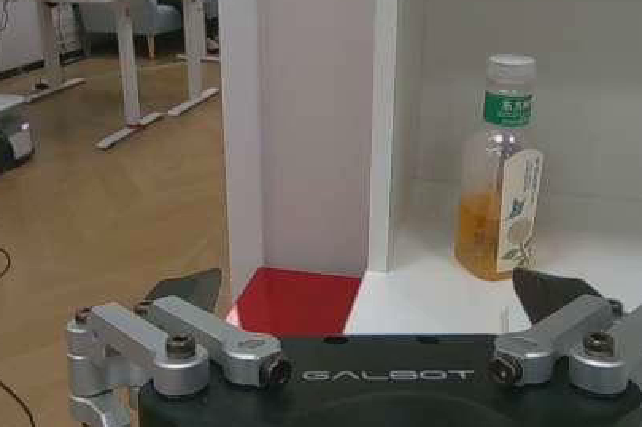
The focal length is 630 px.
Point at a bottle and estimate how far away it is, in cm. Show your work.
Pixel: (501, 175)
Endpoints: (488, 279), (516, 54)
Size in pixels = √((516 − 488)² + (279 − 54)²) = 227 px
Physical size ≈ 20.5 cm
Depth = focal length × physical size / size in pixels = 630 × 20.5 / 227 = 56.9 cm
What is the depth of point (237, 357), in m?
0.126
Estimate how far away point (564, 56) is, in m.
0.713
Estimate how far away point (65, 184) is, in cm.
261.0
